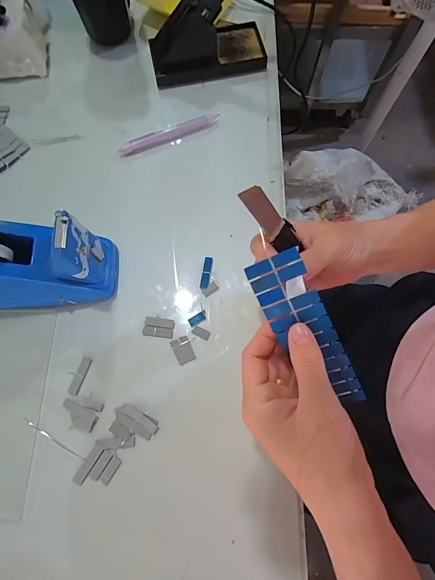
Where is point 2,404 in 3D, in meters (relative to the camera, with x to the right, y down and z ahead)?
(-0.231, 0.124, 0.337)

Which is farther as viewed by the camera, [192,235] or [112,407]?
[192,235]

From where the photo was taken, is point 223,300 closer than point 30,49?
Yes

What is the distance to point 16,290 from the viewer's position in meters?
0.323

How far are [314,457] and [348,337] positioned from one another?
27.0 cm

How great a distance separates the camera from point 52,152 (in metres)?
0.421

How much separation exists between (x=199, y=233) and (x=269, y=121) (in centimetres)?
19.8

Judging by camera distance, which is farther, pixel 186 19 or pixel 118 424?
pixel 186 19

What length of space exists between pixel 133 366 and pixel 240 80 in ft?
1.375

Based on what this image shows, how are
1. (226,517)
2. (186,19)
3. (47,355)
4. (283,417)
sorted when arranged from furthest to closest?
(186,19) > (47,355) > (226,517) > (283,417)

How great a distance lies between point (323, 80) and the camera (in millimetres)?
1285

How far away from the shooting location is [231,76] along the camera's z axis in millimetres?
451

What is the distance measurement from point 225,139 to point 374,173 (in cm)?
64.3

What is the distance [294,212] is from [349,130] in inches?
31.83

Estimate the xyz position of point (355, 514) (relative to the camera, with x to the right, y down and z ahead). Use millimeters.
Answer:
(75, 122, 171)

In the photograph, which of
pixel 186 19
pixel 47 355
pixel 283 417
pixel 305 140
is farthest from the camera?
pixel 305 140

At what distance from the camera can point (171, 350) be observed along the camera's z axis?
343 millimetres

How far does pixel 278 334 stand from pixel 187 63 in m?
0.415

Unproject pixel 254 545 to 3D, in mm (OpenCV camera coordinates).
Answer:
(34, 235, 289)

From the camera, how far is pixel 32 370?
345 millimetres

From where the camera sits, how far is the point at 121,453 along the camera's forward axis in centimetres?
31.4

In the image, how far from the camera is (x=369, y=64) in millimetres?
1202

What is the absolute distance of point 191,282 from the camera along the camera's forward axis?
1.199 ft
